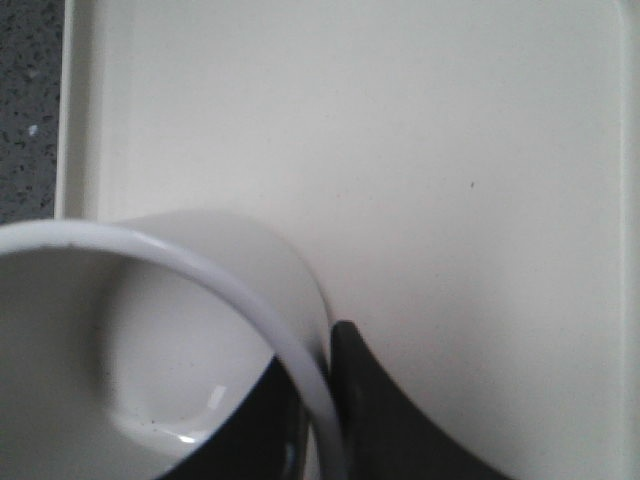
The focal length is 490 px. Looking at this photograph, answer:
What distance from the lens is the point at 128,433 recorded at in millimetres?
151

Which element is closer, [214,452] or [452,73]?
[214,452]

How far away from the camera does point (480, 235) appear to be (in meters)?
0.189

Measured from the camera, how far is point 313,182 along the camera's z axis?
18.2cm

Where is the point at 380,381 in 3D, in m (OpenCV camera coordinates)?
(0.011, 0.027, 0.087)

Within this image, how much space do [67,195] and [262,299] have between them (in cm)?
11.4

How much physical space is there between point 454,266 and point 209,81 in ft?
0.374

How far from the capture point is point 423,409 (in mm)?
185

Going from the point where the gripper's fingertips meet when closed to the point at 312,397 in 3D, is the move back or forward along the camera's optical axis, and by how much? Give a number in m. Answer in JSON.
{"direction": "back", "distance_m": 0.031}

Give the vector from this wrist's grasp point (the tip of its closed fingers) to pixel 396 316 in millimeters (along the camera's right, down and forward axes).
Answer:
(27, 1, 68)

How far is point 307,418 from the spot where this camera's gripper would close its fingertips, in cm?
4.1

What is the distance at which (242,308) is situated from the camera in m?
0.086

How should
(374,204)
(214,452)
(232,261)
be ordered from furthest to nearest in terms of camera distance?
(374,204)
(232,261)
(214,452)

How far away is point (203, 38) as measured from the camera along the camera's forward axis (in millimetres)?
179

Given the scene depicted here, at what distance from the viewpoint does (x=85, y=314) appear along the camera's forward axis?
14.9 cm

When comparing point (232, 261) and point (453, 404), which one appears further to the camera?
point (453, 404)

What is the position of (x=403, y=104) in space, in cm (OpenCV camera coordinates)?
(3.3, -4.7, 18.7)

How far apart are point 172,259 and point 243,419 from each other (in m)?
0.028

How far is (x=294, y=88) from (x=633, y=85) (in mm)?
135

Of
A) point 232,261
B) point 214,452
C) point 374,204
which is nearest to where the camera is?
point 214,452

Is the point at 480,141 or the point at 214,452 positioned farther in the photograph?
the point at 480,141

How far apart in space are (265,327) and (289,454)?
0.024 meters

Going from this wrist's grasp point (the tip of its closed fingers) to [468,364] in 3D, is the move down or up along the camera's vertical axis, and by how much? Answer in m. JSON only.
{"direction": "down", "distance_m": 0.020}

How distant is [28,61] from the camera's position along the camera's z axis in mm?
173

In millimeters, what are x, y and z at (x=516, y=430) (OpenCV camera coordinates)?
(76, 77, 189)

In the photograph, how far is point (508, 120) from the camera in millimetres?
192

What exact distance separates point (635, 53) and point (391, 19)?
0.328 ft
